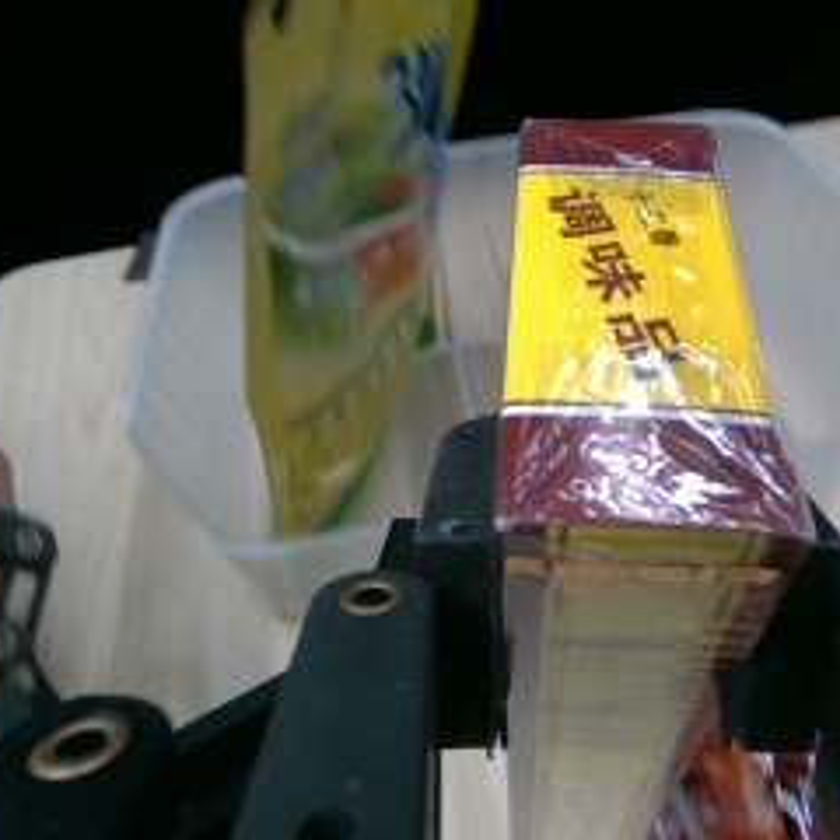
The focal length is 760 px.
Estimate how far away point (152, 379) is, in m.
0.231
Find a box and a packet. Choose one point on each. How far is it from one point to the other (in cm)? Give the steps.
Box: pixel (834, 274), depth ≈ 27.4 cm
Packet: pixel (652, 505), depth ≈ 6.2 cm
Offset across the image ≈ 11.8 cm
Depth offset = 27.4 - 6.2 = 21.2 cm
Distance = √(offset across the image² + depth offset²) = √(11.8² + 21.2²) = 24.3 cm
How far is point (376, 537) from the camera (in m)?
0.227
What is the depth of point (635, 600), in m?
0.067
